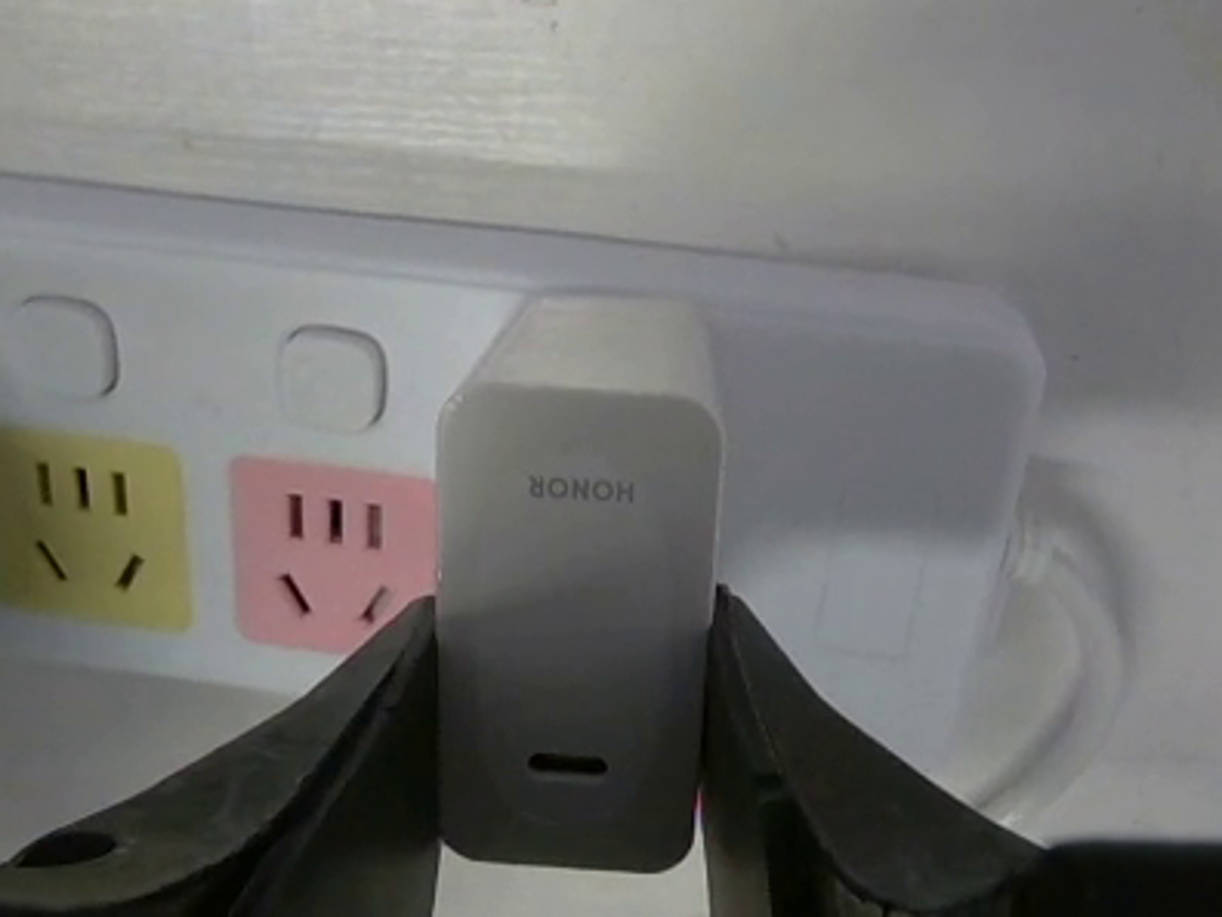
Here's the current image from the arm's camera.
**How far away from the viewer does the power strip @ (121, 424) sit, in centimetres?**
18

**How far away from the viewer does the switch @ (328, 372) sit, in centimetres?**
18

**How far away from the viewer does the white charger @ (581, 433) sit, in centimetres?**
12

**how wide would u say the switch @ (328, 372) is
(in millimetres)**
16

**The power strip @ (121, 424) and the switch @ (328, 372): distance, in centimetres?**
3

